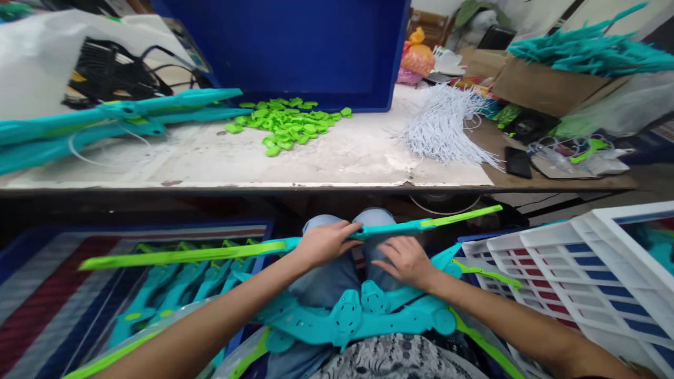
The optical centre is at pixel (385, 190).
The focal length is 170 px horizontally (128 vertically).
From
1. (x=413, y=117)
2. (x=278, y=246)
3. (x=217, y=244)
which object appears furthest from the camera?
(x=217, y=244)

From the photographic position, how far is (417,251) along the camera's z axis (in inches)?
12.43

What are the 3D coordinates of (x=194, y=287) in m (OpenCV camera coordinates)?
(-0.758, 0.512, 0.662)

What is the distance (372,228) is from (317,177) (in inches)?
7.76

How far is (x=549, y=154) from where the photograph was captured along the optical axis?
567 mm

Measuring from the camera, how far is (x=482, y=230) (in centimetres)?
97.8

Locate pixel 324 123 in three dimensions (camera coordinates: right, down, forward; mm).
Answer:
(-180, -255, 488)

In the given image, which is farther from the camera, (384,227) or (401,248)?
(384,227)

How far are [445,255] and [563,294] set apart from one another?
9.65 inches

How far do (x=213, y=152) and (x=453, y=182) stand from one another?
1.917 feet

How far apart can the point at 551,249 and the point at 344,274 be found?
45.1cm

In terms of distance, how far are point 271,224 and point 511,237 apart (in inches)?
29.04

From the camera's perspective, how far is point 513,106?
2.073 feet

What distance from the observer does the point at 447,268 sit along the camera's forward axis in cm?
35.3

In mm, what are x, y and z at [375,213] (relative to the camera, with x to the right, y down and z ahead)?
(-27, 86, 451)

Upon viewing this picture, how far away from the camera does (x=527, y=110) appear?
56.4 centimetres

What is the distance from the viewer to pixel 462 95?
2.159ft

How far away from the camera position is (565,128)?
0.545 meters

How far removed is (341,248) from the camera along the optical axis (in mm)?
296

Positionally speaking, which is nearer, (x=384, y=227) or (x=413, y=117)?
(x=384, y=227)

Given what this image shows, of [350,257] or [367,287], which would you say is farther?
[350,257]

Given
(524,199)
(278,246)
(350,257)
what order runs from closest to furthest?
(278,246)
(350,257)
(524,199)

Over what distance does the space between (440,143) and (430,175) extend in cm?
14.4
